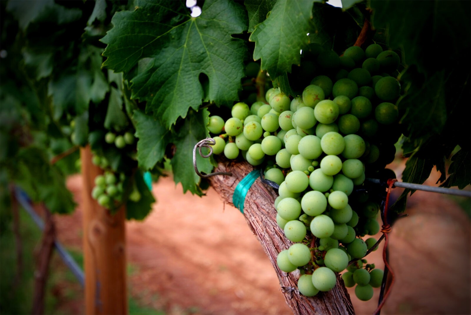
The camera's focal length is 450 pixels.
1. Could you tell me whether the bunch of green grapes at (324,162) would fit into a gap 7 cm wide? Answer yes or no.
no
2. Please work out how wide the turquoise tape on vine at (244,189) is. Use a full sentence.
In reality, the turquoise tape on vine at (244,189) is 1.0 cm wide.
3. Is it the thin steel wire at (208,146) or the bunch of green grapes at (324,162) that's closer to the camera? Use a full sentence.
Comparing the thin steel wire at (208,146) with the bunch of green grapes at (324,162), the nearer to the camera is the bunch of green grapes.
